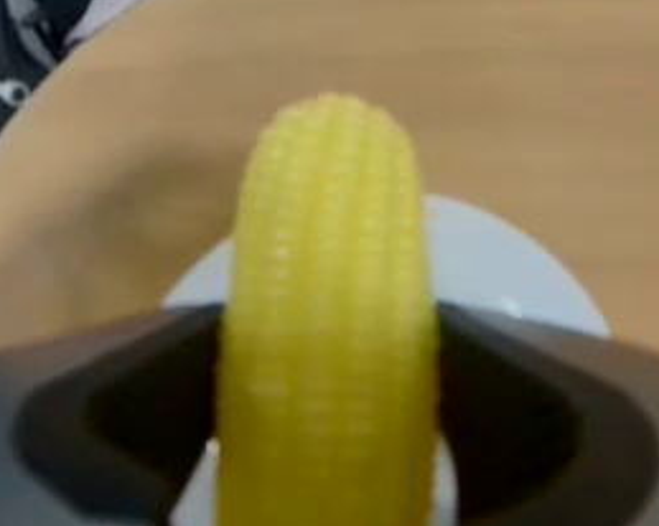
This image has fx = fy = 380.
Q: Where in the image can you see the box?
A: This photo doesn't show any box.
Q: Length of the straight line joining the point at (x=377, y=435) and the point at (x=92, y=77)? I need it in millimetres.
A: roughly 367 millimetres
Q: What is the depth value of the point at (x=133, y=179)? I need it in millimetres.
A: roughly 198 millimetres
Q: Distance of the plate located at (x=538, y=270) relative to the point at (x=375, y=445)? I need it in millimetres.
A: roughly 68 millimetres
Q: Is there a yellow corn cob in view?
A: yes
